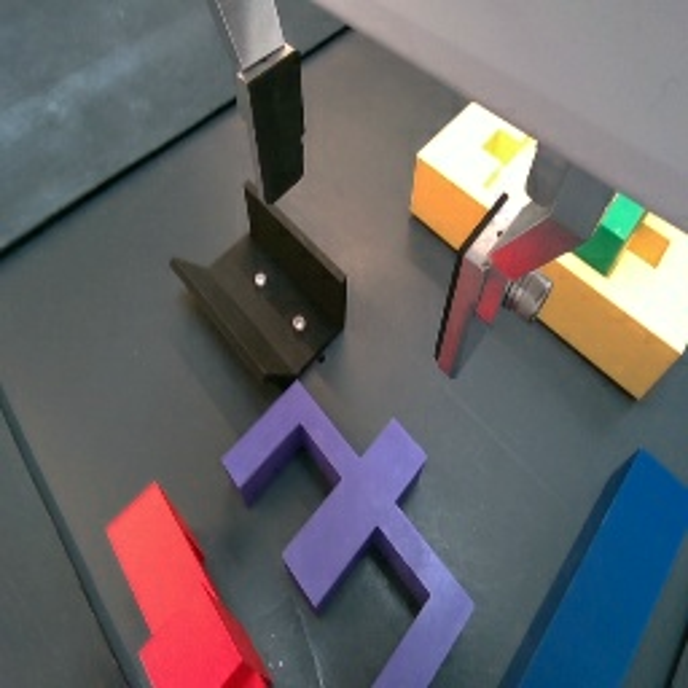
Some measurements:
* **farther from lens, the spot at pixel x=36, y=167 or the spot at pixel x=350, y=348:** the spot at pixel x=36, y=167
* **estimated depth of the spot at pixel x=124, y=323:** 36 cm
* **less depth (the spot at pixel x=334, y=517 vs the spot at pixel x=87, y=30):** the spot at pixel x=334, y=517
